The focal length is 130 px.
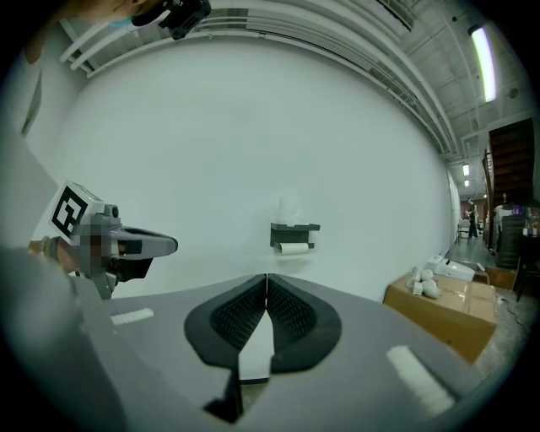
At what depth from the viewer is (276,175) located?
51.3 centimetres

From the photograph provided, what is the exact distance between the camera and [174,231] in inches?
16.60

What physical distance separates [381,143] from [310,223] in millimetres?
855

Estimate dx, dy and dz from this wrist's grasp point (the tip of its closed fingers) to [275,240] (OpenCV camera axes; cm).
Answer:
(2.7, 5.1, 39.2)

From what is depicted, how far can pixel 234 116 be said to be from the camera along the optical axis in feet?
1.578

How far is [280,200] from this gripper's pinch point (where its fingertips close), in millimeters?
364

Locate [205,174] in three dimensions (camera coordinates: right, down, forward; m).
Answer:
(-0.253, -0.154, 0.454)

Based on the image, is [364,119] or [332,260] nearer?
[332,260]

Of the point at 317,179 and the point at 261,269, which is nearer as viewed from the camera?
the point at 261,269

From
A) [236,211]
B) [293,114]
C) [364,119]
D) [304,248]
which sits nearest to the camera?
[304,248]

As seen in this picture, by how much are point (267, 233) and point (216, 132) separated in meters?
0.475

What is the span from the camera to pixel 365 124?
2.134 feet

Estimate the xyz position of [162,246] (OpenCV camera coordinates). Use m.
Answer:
(-0.145, 0.044, 0.139)

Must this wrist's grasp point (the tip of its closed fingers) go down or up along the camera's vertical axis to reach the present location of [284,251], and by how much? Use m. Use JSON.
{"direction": "down", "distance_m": 0.072}

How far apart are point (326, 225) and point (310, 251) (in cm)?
13.7

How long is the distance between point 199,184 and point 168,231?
22.3 cm

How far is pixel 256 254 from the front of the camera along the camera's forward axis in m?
0.486

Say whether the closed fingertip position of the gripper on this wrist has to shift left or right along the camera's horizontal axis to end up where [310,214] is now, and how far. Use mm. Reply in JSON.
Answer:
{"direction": "right", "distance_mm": 178}

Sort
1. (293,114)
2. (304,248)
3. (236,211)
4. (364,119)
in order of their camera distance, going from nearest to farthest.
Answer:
1. (304,248)
2. (236,211)
3. (293,114)
4. (364,119)

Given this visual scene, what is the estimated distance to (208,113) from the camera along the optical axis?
1.493ft

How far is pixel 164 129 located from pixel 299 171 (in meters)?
0.647

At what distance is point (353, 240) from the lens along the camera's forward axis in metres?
0.582

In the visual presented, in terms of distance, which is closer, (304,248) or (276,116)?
(304,248)

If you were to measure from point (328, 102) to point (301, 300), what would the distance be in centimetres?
96.4

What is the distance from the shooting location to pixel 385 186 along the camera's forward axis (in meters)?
0.657

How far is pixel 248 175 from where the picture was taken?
1.608 feet

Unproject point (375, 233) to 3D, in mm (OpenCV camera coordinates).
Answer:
(621, 115, 622)
